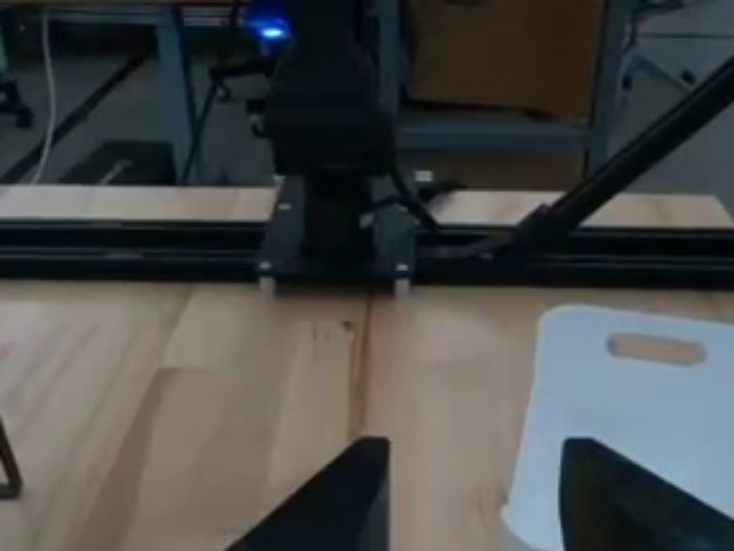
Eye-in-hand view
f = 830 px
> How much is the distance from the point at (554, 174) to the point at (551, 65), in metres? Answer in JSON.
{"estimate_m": 0.31}
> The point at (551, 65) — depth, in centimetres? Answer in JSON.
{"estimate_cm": 236}
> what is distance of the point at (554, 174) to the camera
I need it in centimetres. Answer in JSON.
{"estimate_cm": 244}
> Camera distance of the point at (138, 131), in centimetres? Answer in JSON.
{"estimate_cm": 343}
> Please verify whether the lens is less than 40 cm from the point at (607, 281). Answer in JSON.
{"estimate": false}
